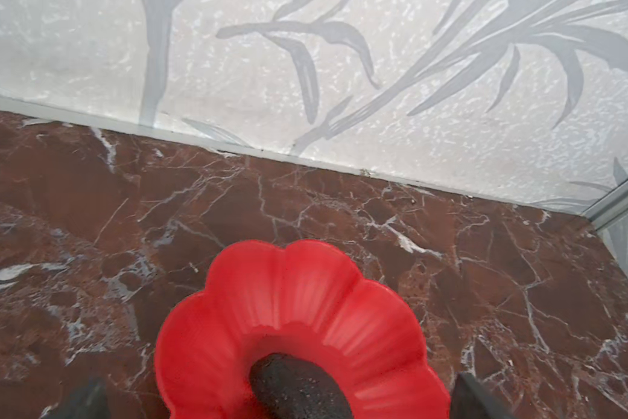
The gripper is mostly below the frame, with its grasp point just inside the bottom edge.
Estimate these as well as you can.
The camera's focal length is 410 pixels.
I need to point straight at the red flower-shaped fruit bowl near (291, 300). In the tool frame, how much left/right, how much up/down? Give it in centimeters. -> right: 1.5 cm, then down: 20.1 cm
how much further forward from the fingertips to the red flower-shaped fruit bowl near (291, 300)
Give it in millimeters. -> about 241 mm
